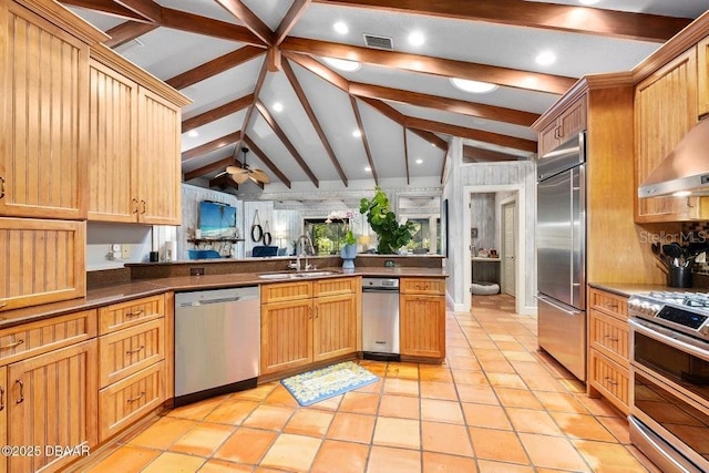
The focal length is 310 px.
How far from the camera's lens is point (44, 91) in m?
1.63

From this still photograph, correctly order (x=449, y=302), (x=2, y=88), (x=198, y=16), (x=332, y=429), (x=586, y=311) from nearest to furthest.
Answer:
1. (x=2, y=88)
2. (x=332, y=429)
3. (x=586, y=311)
4. (x=198, y=16)
5. (x=449, y=302)

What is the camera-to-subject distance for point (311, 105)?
575 cm

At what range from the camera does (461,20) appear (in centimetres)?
257

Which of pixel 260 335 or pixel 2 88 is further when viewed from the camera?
pixel 260 335

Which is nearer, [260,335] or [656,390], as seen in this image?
[656,390]

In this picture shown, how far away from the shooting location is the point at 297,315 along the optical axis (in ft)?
8.99

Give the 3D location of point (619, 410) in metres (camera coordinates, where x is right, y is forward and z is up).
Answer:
(1.82, 2.12, -1.19)

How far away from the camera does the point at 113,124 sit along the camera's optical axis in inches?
82.7

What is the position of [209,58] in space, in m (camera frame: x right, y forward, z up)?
(-1.91, 4.07, 2.35)

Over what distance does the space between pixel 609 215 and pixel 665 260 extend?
1.70 ft

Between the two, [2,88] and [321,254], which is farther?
[321,254]

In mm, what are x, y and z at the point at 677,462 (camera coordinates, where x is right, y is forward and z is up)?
(1558, 1491, -1091)

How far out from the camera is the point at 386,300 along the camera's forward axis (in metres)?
3.04

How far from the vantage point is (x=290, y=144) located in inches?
283

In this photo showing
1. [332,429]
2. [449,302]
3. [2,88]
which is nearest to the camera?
[2,88]

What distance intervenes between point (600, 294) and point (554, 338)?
0.83 meters

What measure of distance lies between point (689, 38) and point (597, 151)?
77 cm

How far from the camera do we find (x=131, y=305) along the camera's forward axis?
1.92m

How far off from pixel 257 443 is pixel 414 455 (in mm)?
939

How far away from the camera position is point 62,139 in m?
1.70

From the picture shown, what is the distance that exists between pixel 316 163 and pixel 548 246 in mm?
6183

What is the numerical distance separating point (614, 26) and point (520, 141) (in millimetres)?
2735
